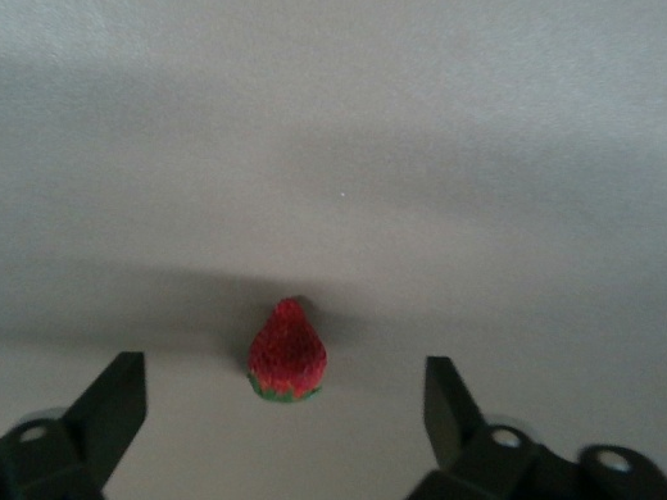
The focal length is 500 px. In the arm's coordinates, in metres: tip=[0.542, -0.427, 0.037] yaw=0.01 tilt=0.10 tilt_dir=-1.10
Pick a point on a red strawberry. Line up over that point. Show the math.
Red strawberry: at (289, 358)
Going straight down, the gripper lands at: (286, 354)
Gap right in the image: about 0.001 m
Gap up in the image: about -0.002 m
Image right, in the arm's axes = (cos(yaw), sin(yaw)) = (cos(0.01), sin(0.01)) = (1.000, 0.010)
Image up, in the arm's axes = (-sin(yaw), cos(yaw)) = (-0.010, 1.000)
Move = gap right * image right + gap up * image up = 0.001 * (1.000, 0.010) + (-0.002) * (-0.010, 1.000) = (0.001, -0.002) m
Target = tip + move = (0.542, -0.427) + (0.001, -0.002) = (0.543, -0.429) m
Distance to move = sqrt(0.001^2 + (-0.002)^2) = 0.002 m
Lined up already (within 0.02 m)? 0.002 < 0.02, so yes
